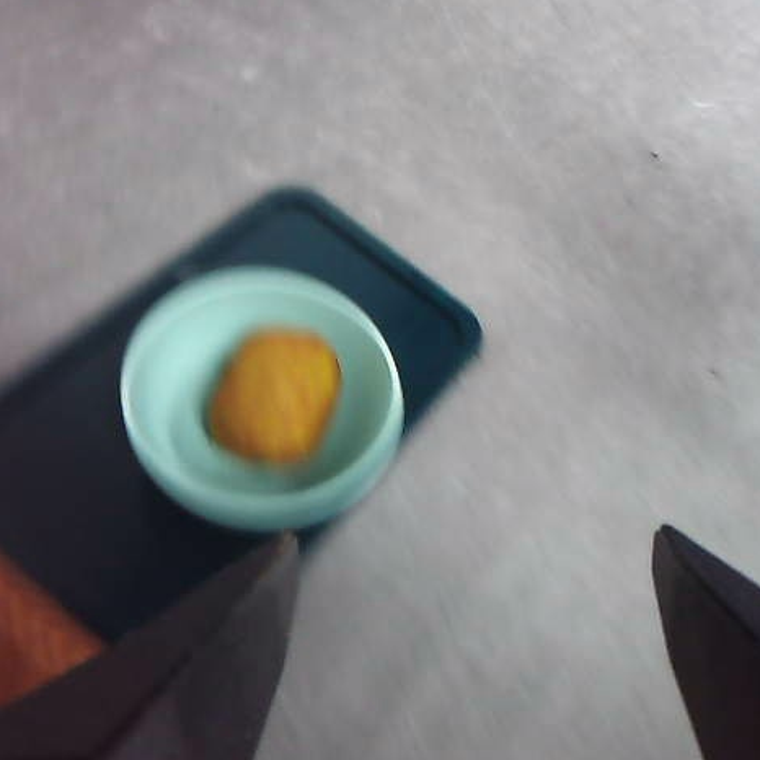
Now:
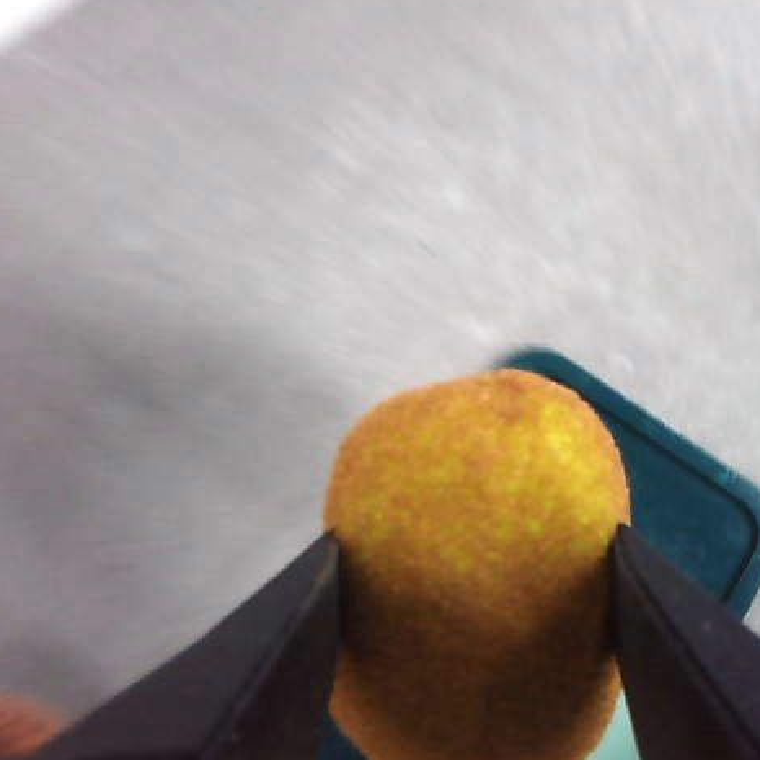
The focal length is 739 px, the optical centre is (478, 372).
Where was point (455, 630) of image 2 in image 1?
moved
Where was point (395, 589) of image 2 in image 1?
moved
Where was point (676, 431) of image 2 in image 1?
[411, 266]
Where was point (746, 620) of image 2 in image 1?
[444, 401]
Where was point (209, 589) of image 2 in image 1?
out of view
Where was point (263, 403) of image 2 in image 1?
[40, 194]
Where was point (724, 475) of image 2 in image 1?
[443, 297]
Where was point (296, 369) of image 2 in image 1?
[76, 174]
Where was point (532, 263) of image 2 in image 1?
[309, 132]
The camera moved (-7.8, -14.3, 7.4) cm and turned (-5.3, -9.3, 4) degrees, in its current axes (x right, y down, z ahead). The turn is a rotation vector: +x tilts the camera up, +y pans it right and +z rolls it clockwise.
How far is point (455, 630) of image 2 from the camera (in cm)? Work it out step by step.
Match in image 1: it moved, so can't triangulate
Estimated depth: about 10.2 cm
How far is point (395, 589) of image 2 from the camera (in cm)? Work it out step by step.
Match in image 1: it moved, so can't triangulate
Estimated depth: about 10.4 cm
